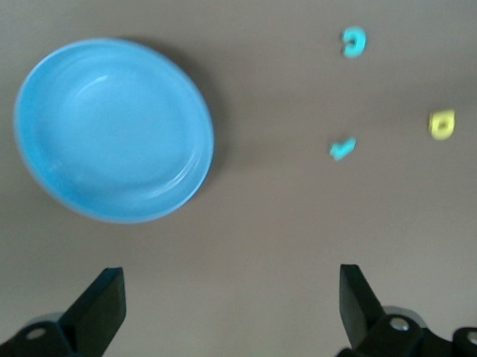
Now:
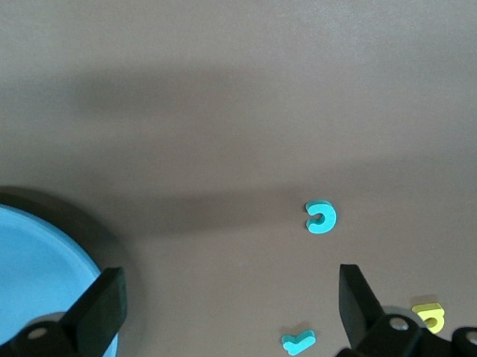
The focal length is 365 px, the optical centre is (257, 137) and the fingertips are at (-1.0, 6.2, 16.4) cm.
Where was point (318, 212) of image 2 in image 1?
[351, 37]
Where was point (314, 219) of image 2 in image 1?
[348, 44]
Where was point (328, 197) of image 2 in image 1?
[359, 23]
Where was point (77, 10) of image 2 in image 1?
out of view
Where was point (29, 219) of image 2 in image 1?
[156, 56]
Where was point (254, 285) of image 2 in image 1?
[305, 102]
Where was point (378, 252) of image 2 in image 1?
[400, 69]
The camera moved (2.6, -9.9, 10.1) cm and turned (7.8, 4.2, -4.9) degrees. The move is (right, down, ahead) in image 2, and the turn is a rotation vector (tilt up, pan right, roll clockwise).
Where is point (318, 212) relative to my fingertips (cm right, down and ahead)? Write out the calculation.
Same point in image 1: (351, 37)
Lens distortion: small
Without the rotation = (351, 37) rotated by (-7.8, -4.2, 4.9) degrees = (327, 97)
Shift in y = 97 − 212 = -115 px
Pixels from centre = 97 − 137 = -40 px
Depth = (focal length × move down − pixels from centre × move ahead) ÷ shift = (365 × (-9.9) − (-40) × 10.1) ÷ (-115) = (-3613.5 − (-404)) ÷ (-115) = -3209.5 ÷ (-115) = 27.9 cm
Right of the camera = (x − centre x) × depth ÷ focal length = (318 − 257) × 27.9 ÷ 365 = 4.7 cm
Down from the camera = (y − centre y) × depth ÷ focal length = (212 − 137) × 27.9 ÷ 365 = 5.7 cm
Offset = (right, down, depth) − fingertips = (4.7, 5.7, 27.9) − (-1.0, 6.2, 16.4) = (5.7, -0.5, 11.5) cm
Between the fingers? no
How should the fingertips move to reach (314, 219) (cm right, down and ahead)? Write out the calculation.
Same point in image 1: (348, 44)
Lens distortion: small
Without the rotation = (348, 44) rotated by (-7.8, -4.2, 4.9) degrees = (323, 103)
Shift in y = 103 − 219 = -116 px
Pixels from centre = 103 − 137 = -34 px
Depth = (focal length × move down − pixels from centre × move ahead) ÷ shift = (365 × (-9.9) − (-34) × 10.1) ÷ (-116) = (-3613.5 − (-343.4)) ÷ (-116) = -3270.1 ÷ (-116) = 28.2 cm
Right of the camera = (x − centre x) × depth ÷ focal length = (314 − 257) × 28.2 ÷ 365 = 4.4 cm
Down from the camera = (y − centre y) × depth ÷ focal length = (219 − 137) × 28.2 ÷ 365 = 6.3 cm
Offset = (right, down, depth) − fingertips = (4.4, 6.3, 28.2) − (-1.0, 6.2, 16.4) = (5.4, 0.1, 11.8) cm
Between the fingers? no
